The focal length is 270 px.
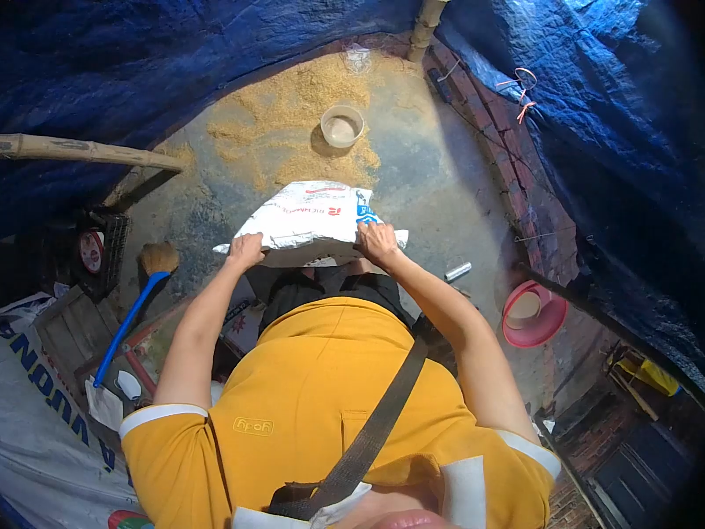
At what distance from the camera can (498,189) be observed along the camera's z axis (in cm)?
128.8

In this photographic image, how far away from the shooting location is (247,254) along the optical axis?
1.758 feet

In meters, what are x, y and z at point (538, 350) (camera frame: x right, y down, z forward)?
(1.328, 0.605, 1.521)

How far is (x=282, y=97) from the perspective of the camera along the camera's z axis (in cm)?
106.3

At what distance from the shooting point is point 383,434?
18.7cm

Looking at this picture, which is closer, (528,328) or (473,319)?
(473,319)

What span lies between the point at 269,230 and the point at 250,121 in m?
0.788

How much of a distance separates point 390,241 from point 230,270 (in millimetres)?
311

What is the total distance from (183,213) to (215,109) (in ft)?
1.777

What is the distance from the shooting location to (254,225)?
64.4 centimetres

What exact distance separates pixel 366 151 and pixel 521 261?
1065 mm

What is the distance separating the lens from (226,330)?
120.7 cm

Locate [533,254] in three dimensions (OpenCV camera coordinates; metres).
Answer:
(1.064, -0.055, 1.335)

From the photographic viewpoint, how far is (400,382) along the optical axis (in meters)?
0.245

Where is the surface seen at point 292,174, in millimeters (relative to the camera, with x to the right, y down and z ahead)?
(-264, -405, 1153)

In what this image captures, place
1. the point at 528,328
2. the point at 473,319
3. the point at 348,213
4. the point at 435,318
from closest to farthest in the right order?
the point at 473,319
the point at 435,318
the point at 348,213
the point at 528,328

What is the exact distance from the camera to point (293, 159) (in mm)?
1136

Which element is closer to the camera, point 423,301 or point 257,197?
point 423,301

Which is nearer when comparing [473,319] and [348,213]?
[473,319]

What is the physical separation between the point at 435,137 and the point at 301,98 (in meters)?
0.674

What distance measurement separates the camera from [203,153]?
42.39 inches

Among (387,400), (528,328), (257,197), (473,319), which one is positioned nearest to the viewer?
(387,400)

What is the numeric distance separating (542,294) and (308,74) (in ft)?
5.792
